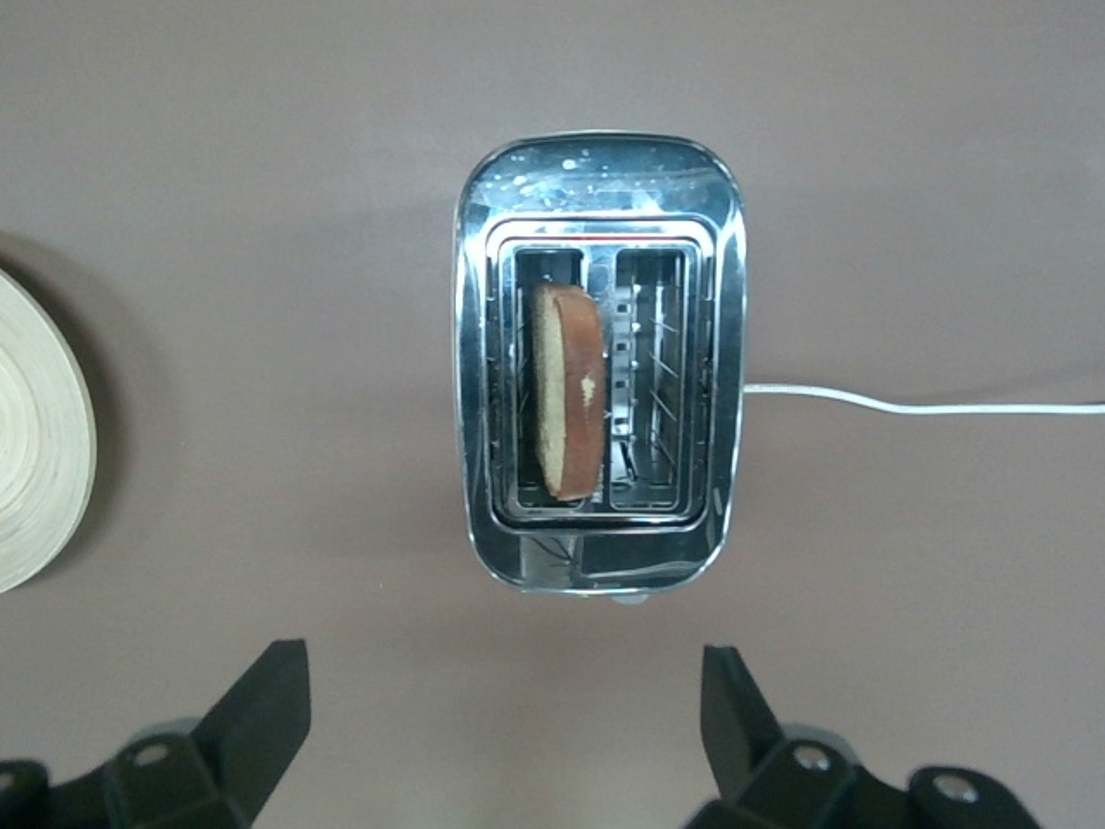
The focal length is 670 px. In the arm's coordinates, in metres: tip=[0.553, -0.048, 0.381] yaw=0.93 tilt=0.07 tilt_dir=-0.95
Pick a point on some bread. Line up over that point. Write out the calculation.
Bread: pixel (570, 367)
Going straight down, the gripper lands at: (540, 463)
Gap right in the picture ≈ 0.017 m
Gap up in the picture ≈ 0.056 m
Picture right, in the arm's axes = (cos(yaw), sin(yaw)) = (cos(0.93), sin(0.93)) = (0.598, 0.802)
Picture up, in the arm's axes = (-sin(yaw), cos(yaw)) = (-0.802, 0.598)
Move = gap right × picture right + gap up × picture up = 0.017 × (0.598, 0.802) + 0.056 × (-0.802, 0.598) = (-0.035, 0.047) m
Goal = tip + move = (0.553, -0.048) + (-0.035, 0.047) = (0.518, -0.001) m
Length of the move = √((-0.035)² + 0.047²) = 0.059 m
Lined up already (within 0.02 m)? 0.059 ≥ 0.02, so no
